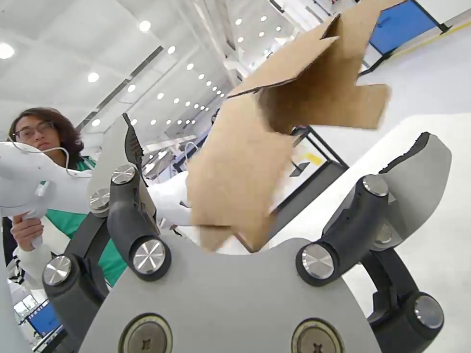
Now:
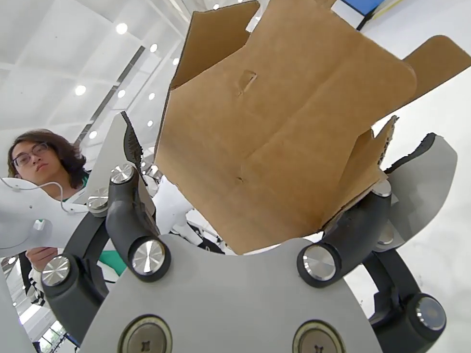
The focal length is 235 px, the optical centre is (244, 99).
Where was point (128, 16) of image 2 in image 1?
[153, 16]
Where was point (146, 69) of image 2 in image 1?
[160, 69]
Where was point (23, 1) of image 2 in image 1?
out of view
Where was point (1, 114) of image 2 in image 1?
[12, 85]
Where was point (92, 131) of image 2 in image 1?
[95, 119]
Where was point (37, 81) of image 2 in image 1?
[54, 61]
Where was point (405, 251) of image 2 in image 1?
hidden
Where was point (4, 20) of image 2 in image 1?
out of view
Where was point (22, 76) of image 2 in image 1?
[41, 53]
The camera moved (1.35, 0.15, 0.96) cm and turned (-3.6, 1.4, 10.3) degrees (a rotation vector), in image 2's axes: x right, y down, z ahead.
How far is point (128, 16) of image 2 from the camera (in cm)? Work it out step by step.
In image 1: (153, 16)
Lens distortion: small
Without the rotation = (153, 16) rotated by (3.6, -1.4, -10.3) degrees = (129, 17)
Shift in x = 129 - 128 = 1 px, too small to triangulate
Estimated depth ≈ 467.6 cm
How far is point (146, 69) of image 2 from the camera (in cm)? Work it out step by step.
In image 1: (160, 69)
Lens distortion: small
Without the rotation = (160, 69) rotated by (3.6, -1.4, -10.3) degrees = (147, 70)
Shift in x = 147 - 146 = 1 px, too small to triangulate
Estimated depth ≈ 515.8 cm
